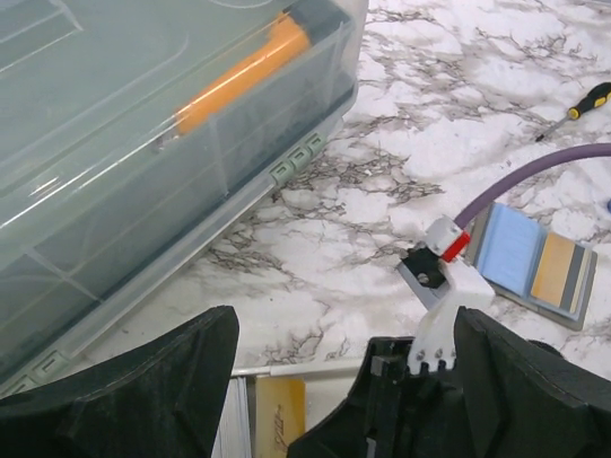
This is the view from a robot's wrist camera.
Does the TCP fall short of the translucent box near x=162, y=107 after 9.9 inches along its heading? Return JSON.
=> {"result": false}
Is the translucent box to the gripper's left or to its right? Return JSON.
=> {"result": "left"}
